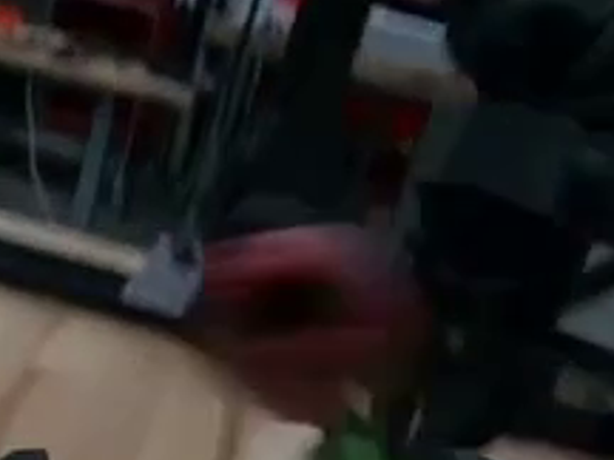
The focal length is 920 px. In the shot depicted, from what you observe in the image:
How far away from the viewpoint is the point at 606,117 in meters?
0.35

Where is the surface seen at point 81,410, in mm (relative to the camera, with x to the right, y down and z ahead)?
(-140, 111, 551)

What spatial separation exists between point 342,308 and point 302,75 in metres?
0.35

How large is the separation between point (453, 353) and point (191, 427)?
27.6 centimetres

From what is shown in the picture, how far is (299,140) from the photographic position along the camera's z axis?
0.67 m

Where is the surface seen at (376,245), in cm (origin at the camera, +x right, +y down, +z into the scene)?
(2.5, 0.7, 36.0)

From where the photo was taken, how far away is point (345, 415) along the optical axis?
341 millimetres

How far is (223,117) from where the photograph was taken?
282.9cm

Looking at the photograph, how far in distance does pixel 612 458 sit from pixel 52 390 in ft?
1.40

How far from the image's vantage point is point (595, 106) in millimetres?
352

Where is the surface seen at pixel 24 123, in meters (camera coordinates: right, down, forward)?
(-1.052, -0.397, 3.356)

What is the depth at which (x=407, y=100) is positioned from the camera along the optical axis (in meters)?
2.84

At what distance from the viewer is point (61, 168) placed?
3.46 m

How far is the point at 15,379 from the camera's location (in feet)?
1.86

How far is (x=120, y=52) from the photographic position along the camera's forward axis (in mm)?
3124
